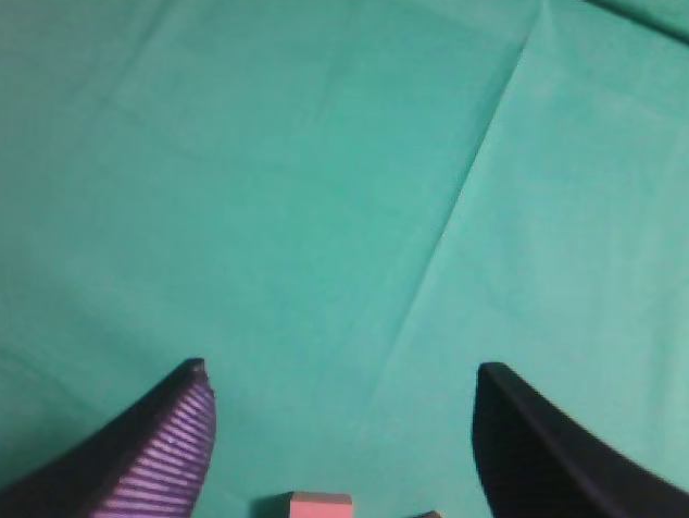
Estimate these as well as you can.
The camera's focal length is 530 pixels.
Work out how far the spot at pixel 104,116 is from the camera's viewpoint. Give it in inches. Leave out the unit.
14.5
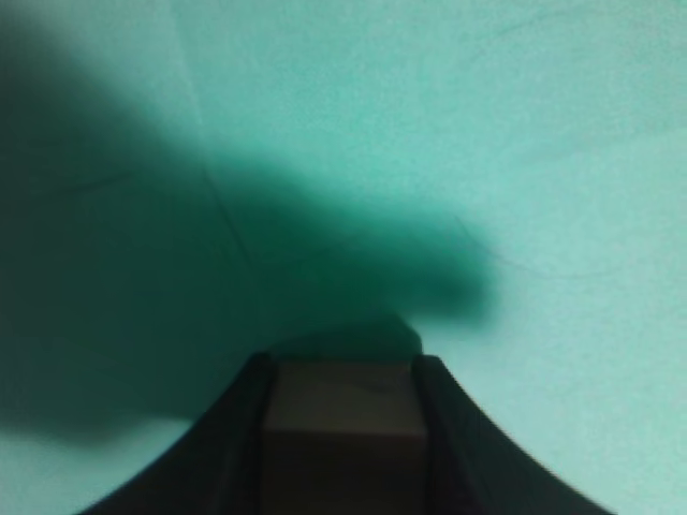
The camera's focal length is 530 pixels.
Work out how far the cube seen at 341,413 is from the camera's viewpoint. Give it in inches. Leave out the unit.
3.9
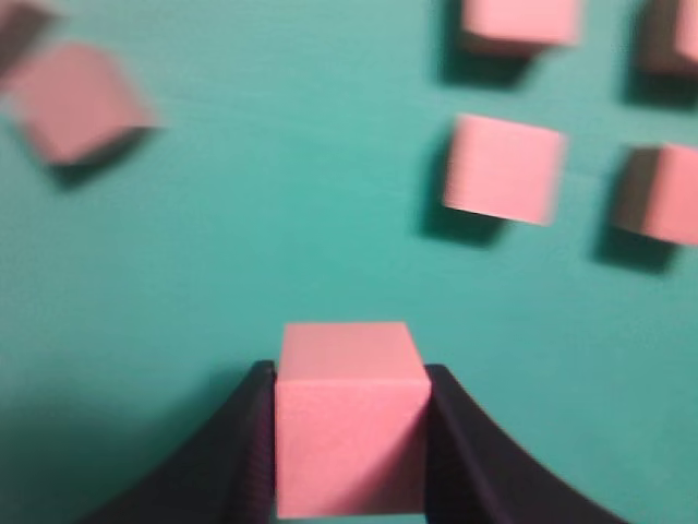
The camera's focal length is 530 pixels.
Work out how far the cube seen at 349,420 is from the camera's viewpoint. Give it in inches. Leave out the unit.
4.0
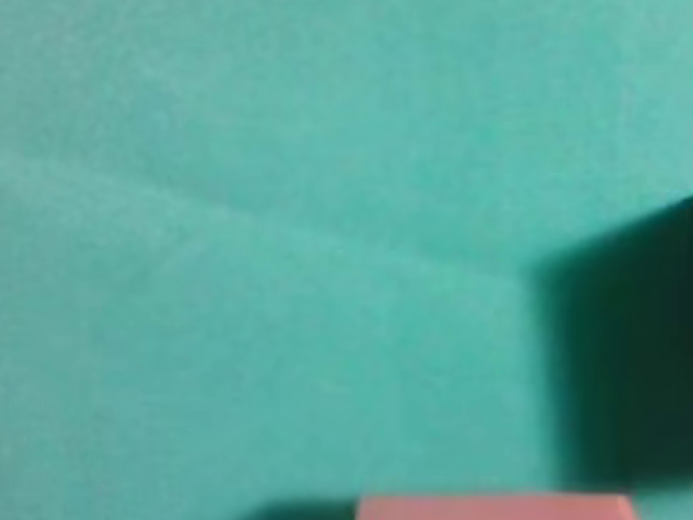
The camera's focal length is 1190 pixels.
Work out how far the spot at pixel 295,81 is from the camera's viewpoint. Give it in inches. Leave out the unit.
5.6
